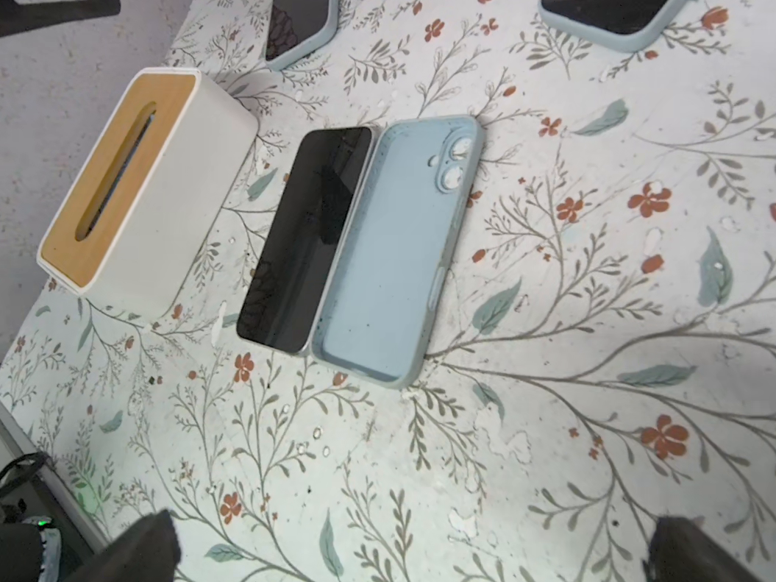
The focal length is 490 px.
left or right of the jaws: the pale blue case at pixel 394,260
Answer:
Left.
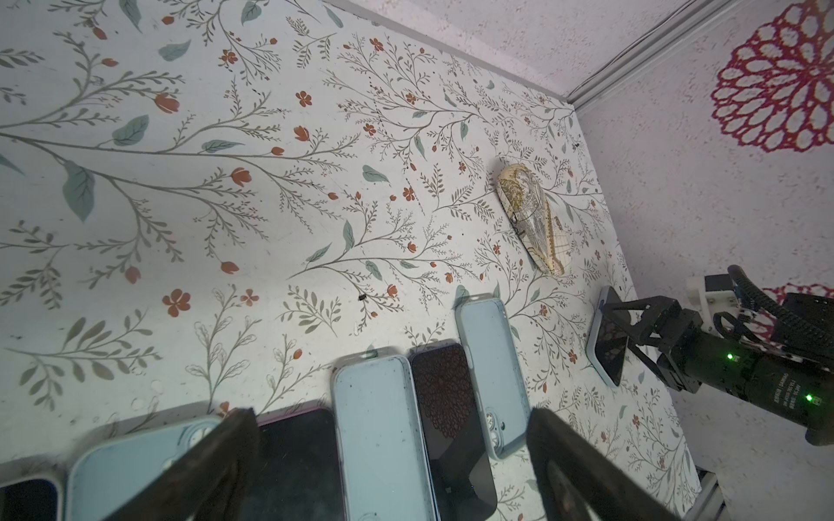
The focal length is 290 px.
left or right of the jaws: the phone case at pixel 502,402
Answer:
Right.
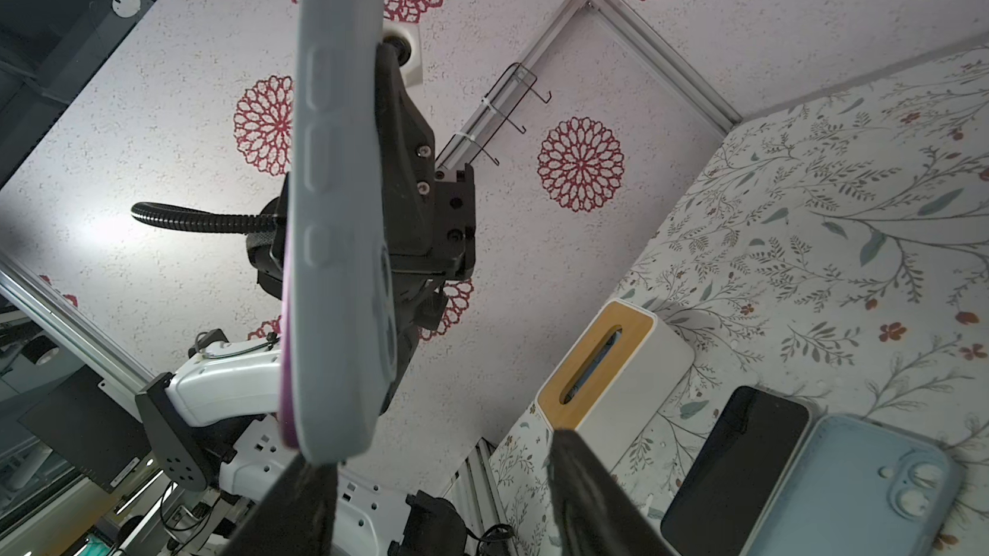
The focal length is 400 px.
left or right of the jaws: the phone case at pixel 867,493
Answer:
Right.
